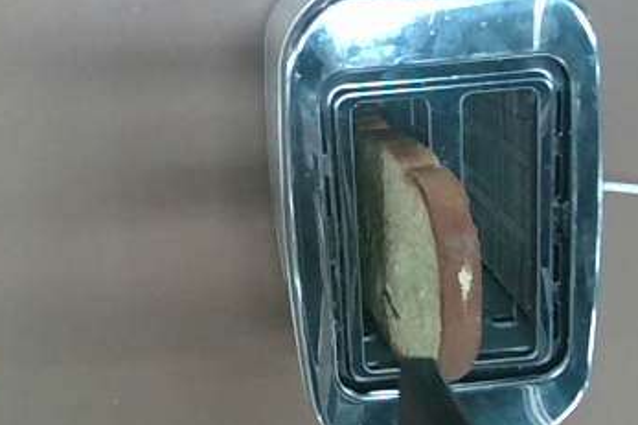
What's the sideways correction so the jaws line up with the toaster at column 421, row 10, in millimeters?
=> Roughly 93 mm right for the toaster at column 421, row 10.
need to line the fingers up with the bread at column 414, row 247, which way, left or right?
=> Should be right.
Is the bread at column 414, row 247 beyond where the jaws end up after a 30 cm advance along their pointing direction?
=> no
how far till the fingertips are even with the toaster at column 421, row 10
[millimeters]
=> That'd be 169 mm.
